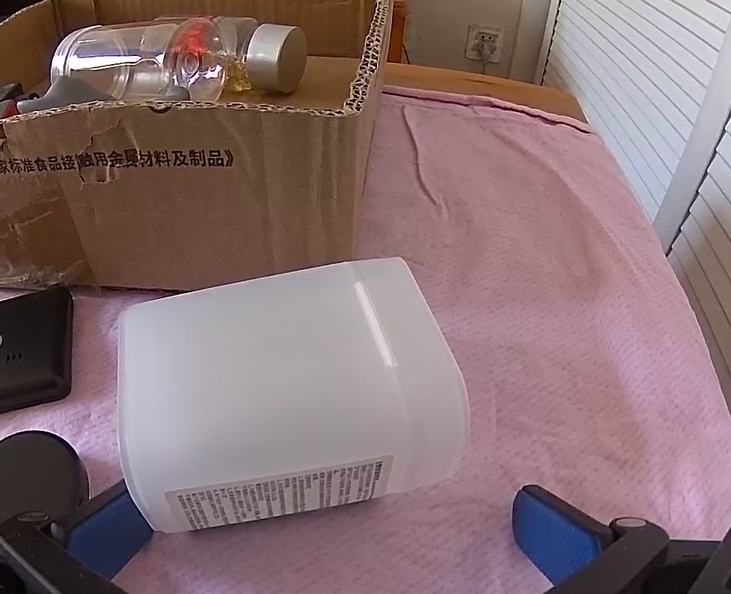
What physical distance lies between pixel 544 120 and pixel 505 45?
1.008 m

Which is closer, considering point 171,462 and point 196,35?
point 171,462

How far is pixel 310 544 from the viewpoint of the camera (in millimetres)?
138

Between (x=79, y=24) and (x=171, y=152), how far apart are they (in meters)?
0.296

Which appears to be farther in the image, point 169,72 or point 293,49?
point 293,49

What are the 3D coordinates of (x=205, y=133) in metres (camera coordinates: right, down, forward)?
(-0.046, -0.048, 0.152)

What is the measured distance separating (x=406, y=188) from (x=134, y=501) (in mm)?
195

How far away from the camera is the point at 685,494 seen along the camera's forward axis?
14.9 cm

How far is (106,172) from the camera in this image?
0.161 m

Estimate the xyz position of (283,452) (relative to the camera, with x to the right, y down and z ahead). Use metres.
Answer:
(-0.019, 0.035, 0.121)

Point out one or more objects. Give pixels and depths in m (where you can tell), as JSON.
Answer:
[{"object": "clear jar", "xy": [176, 56]}, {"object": "white translucent plastic jar", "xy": [281, 384], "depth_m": 0.125}, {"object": "cardboard box", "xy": [147, 197], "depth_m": 0.167}]

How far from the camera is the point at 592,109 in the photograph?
88.7cm

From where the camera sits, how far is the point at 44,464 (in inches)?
5.35

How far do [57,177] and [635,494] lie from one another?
21.2 centimetres

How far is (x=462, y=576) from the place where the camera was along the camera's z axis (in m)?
0.133

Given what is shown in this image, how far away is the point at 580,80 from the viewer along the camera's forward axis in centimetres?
95.0

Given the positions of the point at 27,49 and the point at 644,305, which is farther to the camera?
the point at 27,49

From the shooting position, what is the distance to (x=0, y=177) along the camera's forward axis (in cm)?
16.1
